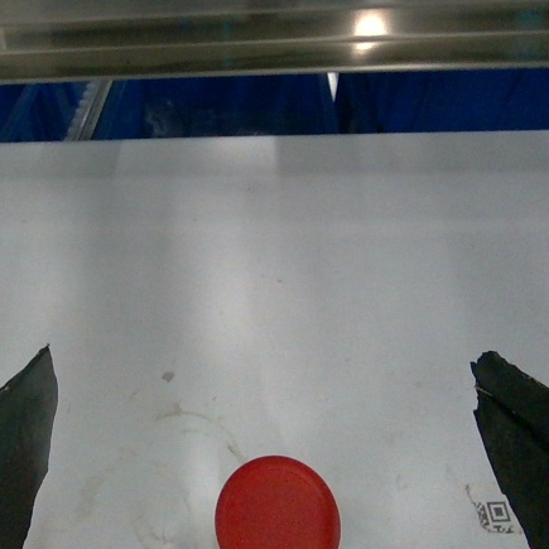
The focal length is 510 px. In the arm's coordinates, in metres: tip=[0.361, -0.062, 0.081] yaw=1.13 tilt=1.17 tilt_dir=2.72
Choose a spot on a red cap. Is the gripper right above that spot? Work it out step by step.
Red cap: pixel (278, 507)
Spot straight below the gripper: (259, 478)
Error right in the image ≈ 0.005 m
Error up in the image ≈ -0.009 m
Image right, in the arm's axes = (cos(yaw), sin(yaw)) = (cos(1.13), sin(1.13)) = (0.427, 0.904)
Image up, in the arm's axes = (-sin(yaw), cos(yaw)) = (-0.904, 0.427)
Move = error right × image right + error up × image up = 0.005 × (0.427, 0.904) + (-0.009) × (-0.904, 0.427) = (0.010, 0.001) m
New position = tip + move = (0.361, -0.062) + (0.010, 0.001) = (0.371, -0.061) m
Length of the move = √(0.010² + 0.001²) = 0.010 m
Lined up (within 0.02 m)? 0.010 < 0.02, so yes
